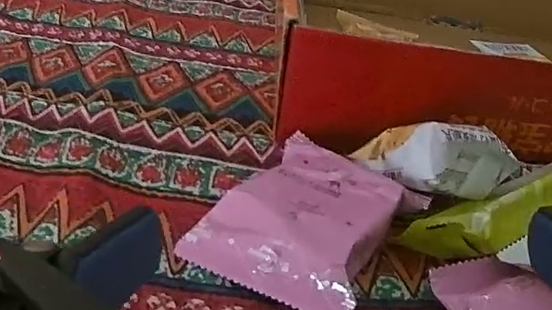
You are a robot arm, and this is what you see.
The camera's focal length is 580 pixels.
[request] Where would you grab the cracker packet seen at (456, 160), its left or right side, to pull it in toward the middle of the image?
[reply] left
[request] From which side should air be blown at the red patterned cloth seen at (67, 83) to move it away from the photo's middle, left or right?
[reply] right
